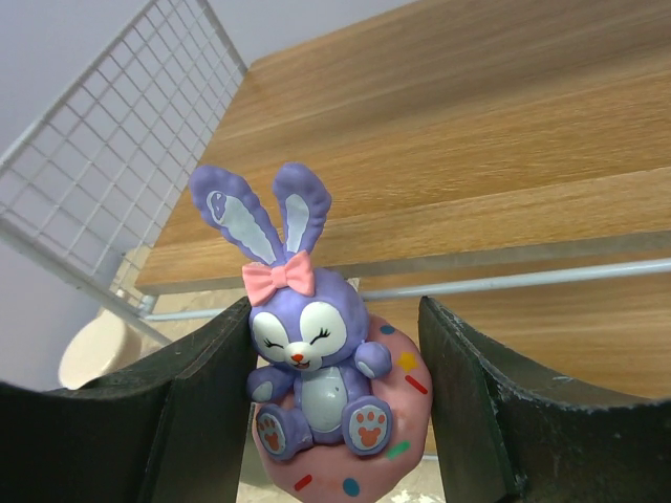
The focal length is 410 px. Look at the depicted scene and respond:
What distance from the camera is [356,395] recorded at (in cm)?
11.5

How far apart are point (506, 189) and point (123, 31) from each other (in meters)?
0.189

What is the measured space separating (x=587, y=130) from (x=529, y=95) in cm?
2.9

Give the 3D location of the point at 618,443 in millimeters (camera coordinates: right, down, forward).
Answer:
(29, 20, 44)

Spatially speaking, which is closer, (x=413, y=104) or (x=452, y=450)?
(x=452, y=450)

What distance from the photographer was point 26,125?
0.500 m

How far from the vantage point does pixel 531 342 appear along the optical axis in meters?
0.328

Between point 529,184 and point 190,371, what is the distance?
108 millimetres

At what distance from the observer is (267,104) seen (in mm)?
236

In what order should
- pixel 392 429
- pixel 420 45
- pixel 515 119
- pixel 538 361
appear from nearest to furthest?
pixel 392 429
pixel 515 119
pixel 420 45
pixel 538 361

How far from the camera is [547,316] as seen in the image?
33.4 cm

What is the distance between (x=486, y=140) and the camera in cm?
14.5

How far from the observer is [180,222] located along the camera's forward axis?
19.4cm

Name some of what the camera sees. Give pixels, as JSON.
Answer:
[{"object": "pink ring", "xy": [402, 393]}]

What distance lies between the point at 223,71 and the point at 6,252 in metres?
0.480

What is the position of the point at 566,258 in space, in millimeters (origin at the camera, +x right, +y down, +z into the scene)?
(63, 0, 115)

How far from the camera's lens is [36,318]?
561 mm

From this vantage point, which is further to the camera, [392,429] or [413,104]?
[413,104]
